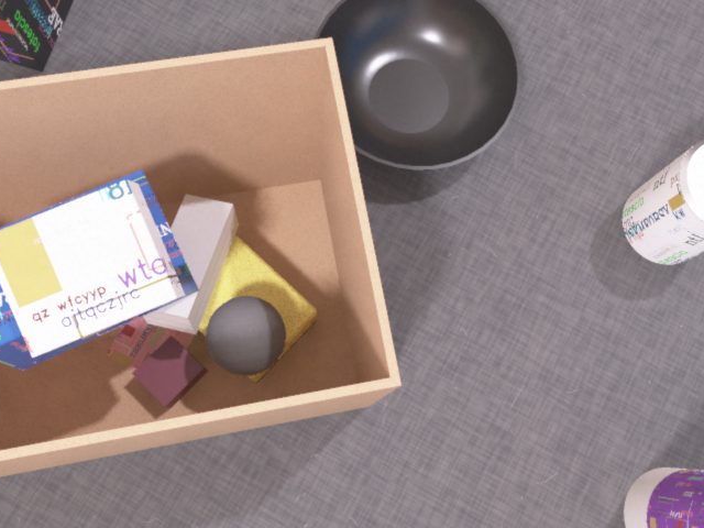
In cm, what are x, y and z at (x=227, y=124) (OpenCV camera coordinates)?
(-8.4, -9.3, 49.1)

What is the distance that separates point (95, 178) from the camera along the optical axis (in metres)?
0.537

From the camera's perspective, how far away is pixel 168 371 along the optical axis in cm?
55.6

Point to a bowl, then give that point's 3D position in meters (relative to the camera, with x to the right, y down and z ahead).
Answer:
(424, 78), at (0.065, -0.166, 0.654)

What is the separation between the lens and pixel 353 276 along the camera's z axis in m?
0.476

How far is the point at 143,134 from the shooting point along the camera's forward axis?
1.582ft

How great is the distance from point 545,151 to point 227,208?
0.954 ft

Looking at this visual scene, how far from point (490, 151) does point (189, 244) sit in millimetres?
280

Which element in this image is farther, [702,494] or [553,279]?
[553,279]

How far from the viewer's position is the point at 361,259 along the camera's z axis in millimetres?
414

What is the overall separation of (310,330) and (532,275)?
19.4cm

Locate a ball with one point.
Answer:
[245,336]

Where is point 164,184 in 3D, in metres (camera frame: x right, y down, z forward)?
(-0.146, -0.062, 0.572)

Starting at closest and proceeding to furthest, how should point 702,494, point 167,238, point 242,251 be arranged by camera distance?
1. point 167,238
2. point 702,494
3. point 242,251

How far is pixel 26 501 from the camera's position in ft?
1.821

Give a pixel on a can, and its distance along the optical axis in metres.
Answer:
(700,201), 0.525 metres

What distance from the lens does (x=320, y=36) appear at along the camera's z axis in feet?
1.998

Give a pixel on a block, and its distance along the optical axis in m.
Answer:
(204, 256), 0.522 m

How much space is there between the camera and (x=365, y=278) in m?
0.409

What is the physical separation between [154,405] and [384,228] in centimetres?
23.6
